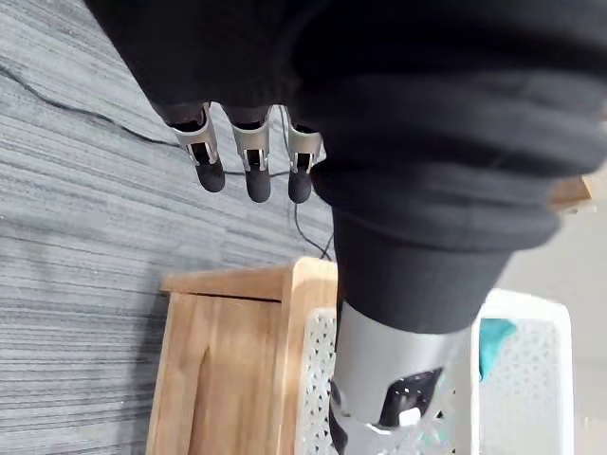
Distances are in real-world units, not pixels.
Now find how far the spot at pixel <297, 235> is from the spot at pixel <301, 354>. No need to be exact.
0.55m
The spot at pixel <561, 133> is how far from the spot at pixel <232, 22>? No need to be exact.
0.06m
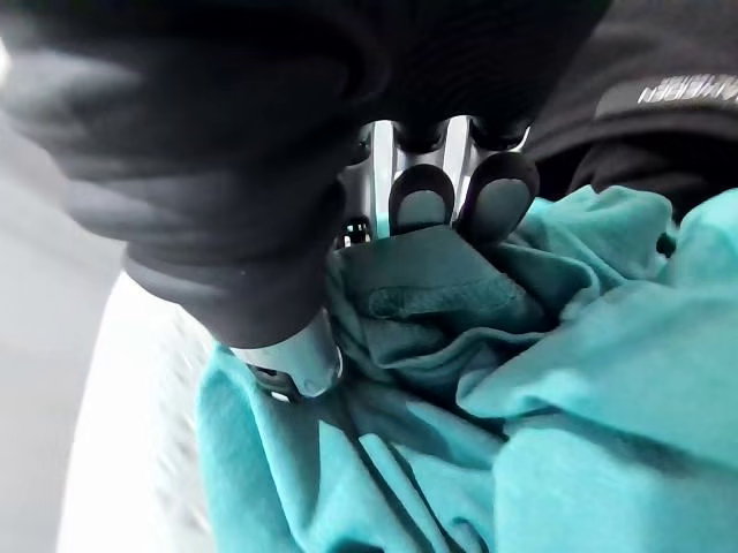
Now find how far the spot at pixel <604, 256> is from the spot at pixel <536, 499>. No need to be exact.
0.07m
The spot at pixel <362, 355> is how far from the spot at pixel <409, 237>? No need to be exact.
0.04m
